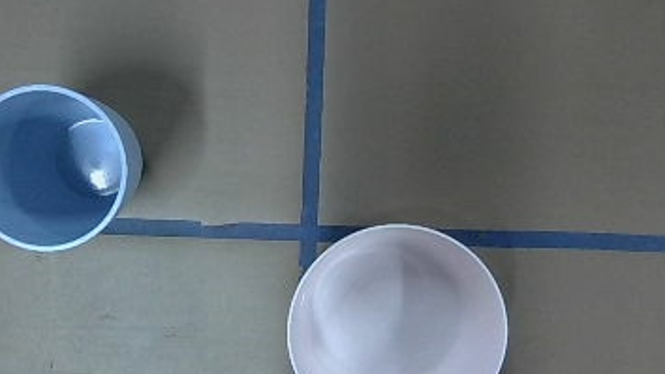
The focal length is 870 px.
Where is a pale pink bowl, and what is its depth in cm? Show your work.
Location: (397, 331)
Opposite edges: (288, 332), (508, 332)
Size in pixels = 508 - 288 = 220 px
Actual size ≈ 12.0 cm
Depth = focal length × actual size / size in pixels = 870 × 12.0 / 220 = 47.5 cm
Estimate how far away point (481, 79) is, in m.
0.502
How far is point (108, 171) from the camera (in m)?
0.513
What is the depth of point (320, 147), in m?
0.508
